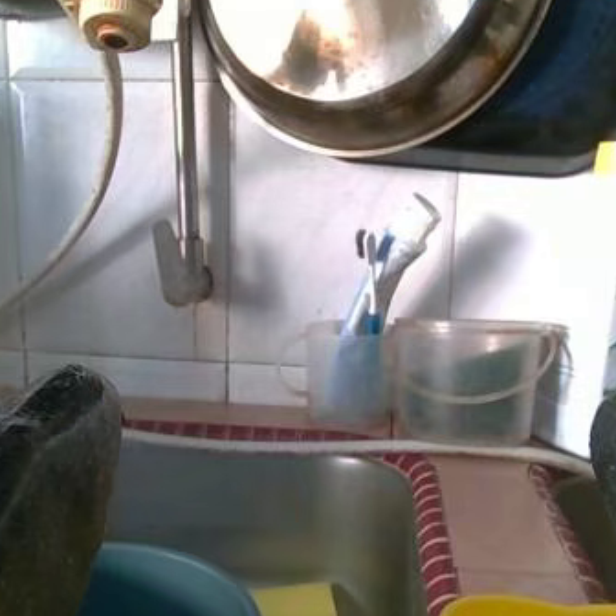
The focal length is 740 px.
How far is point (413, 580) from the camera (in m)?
0.428
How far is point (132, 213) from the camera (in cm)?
63.1
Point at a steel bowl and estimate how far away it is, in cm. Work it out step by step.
Pixel: (362, 44)
Opposite edges: (211, 46), (525, 46)
Size in the image = 525 - 211 = 314 px
True size ≈ 22.5 cm
Distance = focal length × true size / size in the image = 740 × 22.5 / 314 = 53.0 cm
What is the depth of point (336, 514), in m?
0.567
